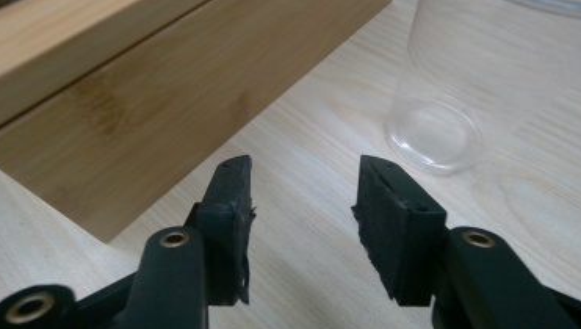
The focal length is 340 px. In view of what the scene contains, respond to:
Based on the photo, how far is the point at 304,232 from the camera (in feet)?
0.486

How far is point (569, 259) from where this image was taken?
0.475 feet

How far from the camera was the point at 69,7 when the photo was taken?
0.087 meters

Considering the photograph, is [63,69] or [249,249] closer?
[63,69]

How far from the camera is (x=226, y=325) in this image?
0.128 m

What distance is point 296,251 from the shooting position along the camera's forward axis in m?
0.144

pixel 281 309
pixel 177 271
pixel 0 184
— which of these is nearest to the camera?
pixel 177 271

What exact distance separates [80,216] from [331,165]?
10.8 cm

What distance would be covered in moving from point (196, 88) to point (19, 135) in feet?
0.198

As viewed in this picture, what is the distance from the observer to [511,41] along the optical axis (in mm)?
92

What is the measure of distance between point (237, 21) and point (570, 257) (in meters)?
0.165

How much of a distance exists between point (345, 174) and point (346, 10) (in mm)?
96

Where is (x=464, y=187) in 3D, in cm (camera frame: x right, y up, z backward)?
(8.0, -1.0, -16.1)

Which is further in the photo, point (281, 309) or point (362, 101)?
point (362, 101)

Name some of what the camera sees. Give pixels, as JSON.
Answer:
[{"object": "clear plastic cup", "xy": [483, 74]}]

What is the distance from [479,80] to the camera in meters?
0.109

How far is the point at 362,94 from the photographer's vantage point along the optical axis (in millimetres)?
190

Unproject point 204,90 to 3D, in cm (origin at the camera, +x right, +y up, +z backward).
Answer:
(-3.5, 3.0, -13.4)
